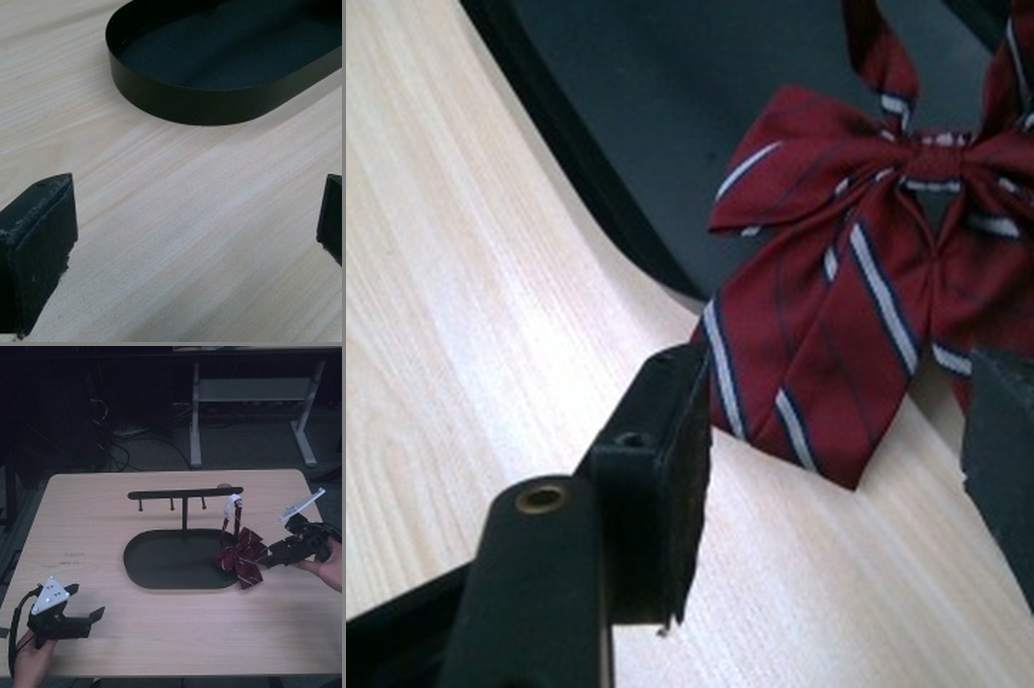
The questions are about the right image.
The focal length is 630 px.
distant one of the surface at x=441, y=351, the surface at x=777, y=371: the surface at x=441, y=351
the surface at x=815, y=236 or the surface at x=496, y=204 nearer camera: the surface at x=815, y=236
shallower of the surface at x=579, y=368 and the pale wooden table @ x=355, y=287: the surface at x=579, y=368
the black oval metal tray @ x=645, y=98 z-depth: 245 mm
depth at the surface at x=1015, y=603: 160 mm
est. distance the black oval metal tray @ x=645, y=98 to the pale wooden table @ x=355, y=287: 139 mm
